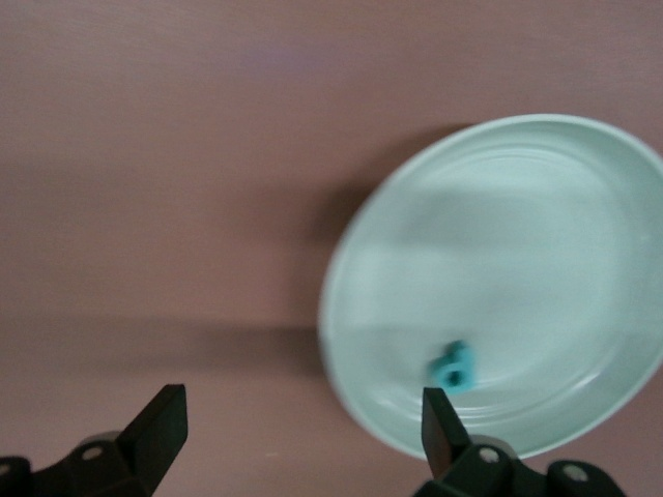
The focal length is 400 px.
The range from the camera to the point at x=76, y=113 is 181 mm.
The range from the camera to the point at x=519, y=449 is 240 mm.
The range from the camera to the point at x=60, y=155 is 186 mm.
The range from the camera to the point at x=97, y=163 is 188 mm.
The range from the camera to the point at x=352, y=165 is 199 mm.
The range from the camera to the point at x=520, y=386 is 243 mm.
